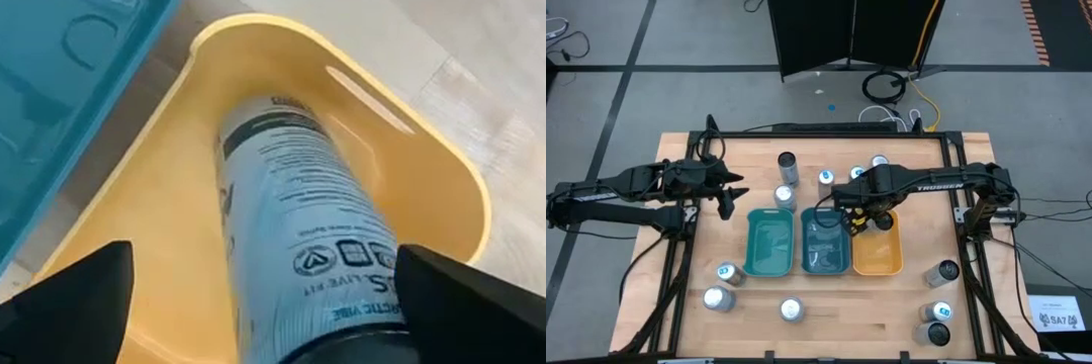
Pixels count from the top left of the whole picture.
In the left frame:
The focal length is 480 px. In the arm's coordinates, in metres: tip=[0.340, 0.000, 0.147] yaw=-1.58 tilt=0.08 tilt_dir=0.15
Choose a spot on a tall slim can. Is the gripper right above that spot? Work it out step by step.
Tall slim can: at (316, 261)
Spot straight below the gripper: (257, 194)
Offset right in the image ≈ 0.013 m
Offset up in the image ≈ -0.006 m
Image right, in the arm's axes = (cos(yaw), sin(yaw)) = (cos(-1.58), sin(-1.58)) = (-0.009, -1.000)
Image up, in the arm's axes = (-sin(yaw), cos(yaw)) = (1.000, -0.009)
Move = offset right × image right + offset up × image up = 0.013 × (-0.009, -1.000) + (-0.006) × (1.000, -0.009) = (-0.006, -0.013) m
New position = tip + move = (0.340, 0.000) + (-0.006, -0.013) = (0.334, -0.013) m
Distance to move = √((-0.006)² + (-0.013)²) = 0.014 m
Lined up (within 0.02 m)? 0.014 < 0.02, so yes
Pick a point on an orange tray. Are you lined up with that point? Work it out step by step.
Orange tray: at (442, 173)
Spot straight below the gripper: (257, 194)
Offset right in the image ≈ 0.080 m
Offset up in the image ≈ -0.006 m, after correcting for the viewing angle (in raw pixels, the point is above the landing spot)
Image right, in the arm's axes = (cos(yaw), sin(yaw)) = (cos(-1.58), sin(-1.58)) = (-0.009, -1.000)
Image up, in the arm's axes = (-sin(yaw), cos(yaw)) = (1.000, -0.009)
Move = offset right × image right + offset up × image up = 0.080 × (-0.009, -1.000) + (-0.006) × (1.000, -0.009) = (-0.007, -0.080) m
New position = tip + move = (0.340, 0.000) + (-0.007, -0.080) = (0.333, -0.080) m
Distance to move = √((-0.007)² + (-0.080)²) = 0.080 m
Lined up (within 0.02 m)? 0.080 ≥ 0.02, so no
